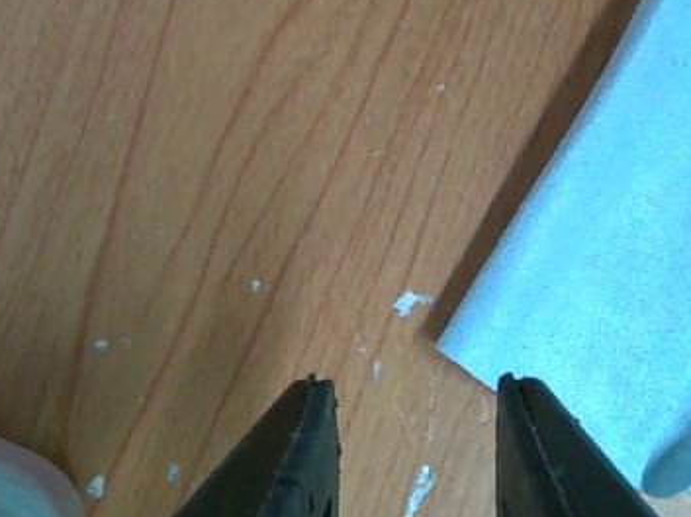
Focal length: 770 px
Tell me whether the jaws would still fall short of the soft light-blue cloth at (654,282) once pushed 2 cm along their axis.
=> yes
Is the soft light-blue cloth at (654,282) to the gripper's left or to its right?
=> right
